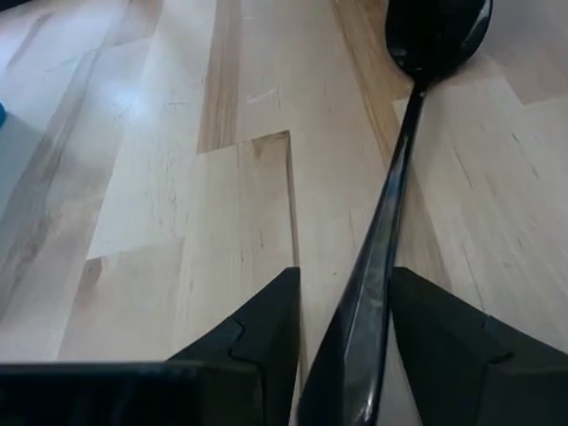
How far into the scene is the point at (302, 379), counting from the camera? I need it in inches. ~4.0 inches.
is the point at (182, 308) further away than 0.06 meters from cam Yep.
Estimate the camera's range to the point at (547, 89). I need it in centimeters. ~12.9 centimeters.
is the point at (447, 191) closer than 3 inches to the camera Nope.
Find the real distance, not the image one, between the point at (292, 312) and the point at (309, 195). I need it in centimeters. ~6.2 centimeters.
